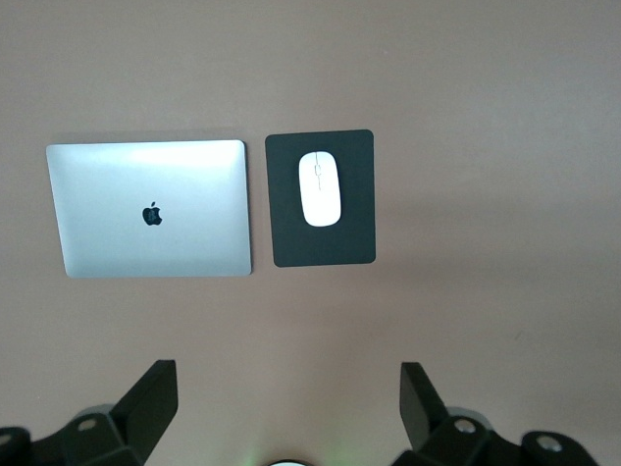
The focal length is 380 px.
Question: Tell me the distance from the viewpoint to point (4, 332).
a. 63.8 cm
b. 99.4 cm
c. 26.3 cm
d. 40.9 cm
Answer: a.

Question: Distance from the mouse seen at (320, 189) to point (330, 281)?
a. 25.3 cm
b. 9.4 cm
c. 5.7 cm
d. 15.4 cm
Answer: d.

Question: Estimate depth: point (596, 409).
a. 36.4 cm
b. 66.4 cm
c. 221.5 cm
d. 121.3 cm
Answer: b.

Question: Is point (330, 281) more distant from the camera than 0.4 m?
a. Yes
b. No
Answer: a.

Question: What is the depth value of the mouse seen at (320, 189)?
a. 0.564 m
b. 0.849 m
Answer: a.

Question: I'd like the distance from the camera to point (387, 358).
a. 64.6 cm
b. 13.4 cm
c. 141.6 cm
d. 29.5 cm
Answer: a.

